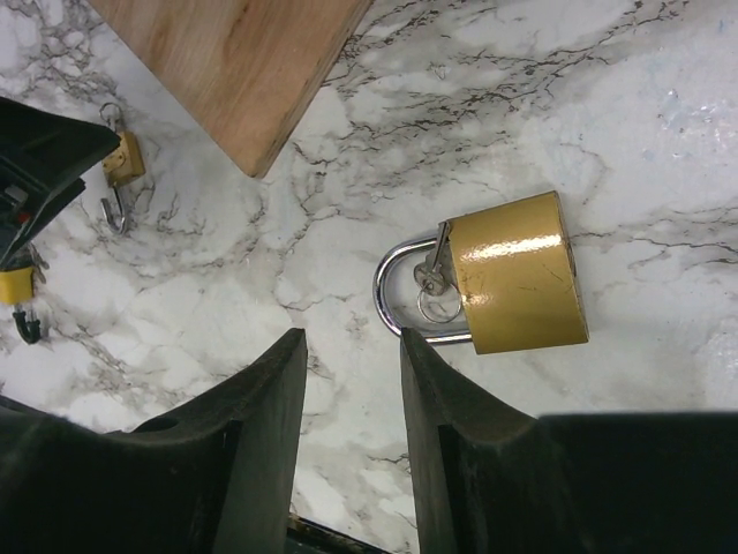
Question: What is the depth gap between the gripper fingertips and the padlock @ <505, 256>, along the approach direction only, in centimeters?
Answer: 5.3 cm.

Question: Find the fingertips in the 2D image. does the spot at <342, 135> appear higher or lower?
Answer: Higher.

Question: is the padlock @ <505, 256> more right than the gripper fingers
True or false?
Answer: True.

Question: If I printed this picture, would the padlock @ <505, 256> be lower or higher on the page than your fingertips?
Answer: Higher.

